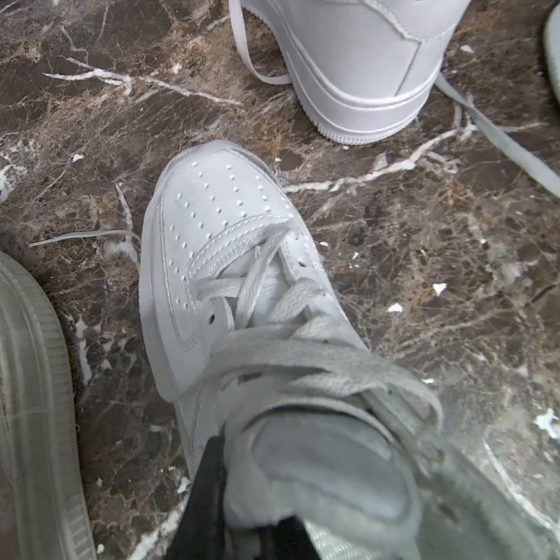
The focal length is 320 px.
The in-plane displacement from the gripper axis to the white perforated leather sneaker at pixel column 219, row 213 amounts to 1 centimeter to the left and 4 centimeters up.
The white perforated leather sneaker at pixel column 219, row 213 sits 9 centimeters from the gripper's fingertips.
